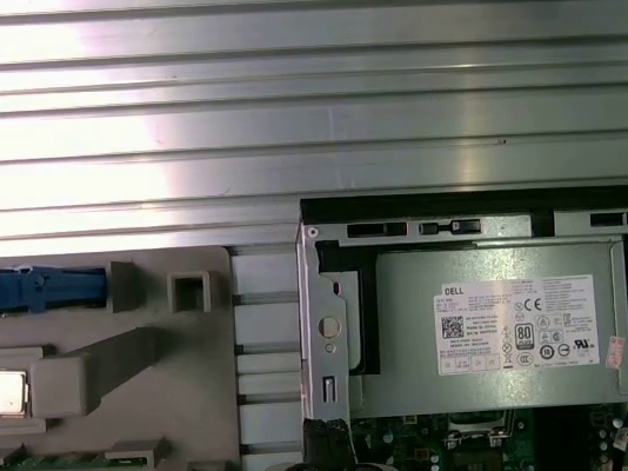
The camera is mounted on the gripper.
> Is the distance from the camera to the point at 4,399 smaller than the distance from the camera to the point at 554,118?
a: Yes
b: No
a
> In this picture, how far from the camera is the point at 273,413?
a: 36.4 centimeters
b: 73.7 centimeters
a
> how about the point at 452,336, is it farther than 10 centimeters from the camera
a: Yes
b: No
a
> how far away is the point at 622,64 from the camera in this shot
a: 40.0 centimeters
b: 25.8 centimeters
a
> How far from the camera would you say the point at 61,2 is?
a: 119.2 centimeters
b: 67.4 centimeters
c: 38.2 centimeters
c
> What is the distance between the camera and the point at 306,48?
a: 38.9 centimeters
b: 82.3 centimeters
a
